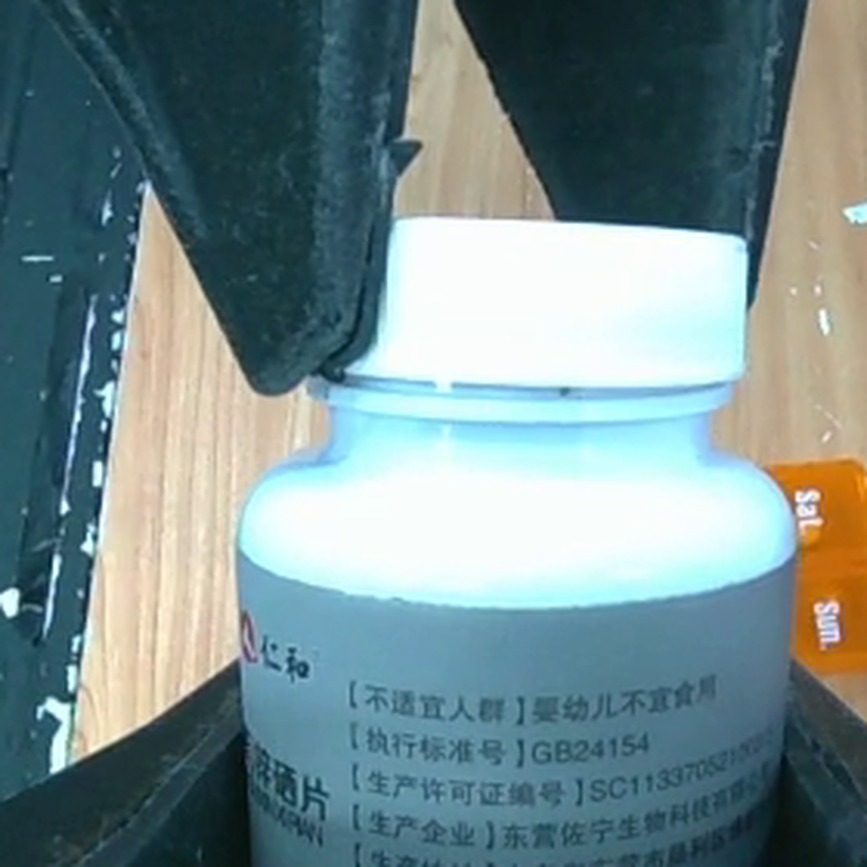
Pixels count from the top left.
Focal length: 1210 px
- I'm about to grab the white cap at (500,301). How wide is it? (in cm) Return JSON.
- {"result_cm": 1.2}
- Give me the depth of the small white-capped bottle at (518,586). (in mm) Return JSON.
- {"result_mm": 87}
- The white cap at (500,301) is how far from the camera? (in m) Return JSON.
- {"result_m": 0.088}
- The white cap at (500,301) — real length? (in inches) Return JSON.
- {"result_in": 1.1}
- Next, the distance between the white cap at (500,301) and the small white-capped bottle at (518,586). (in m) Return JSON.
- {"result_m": 0.021}
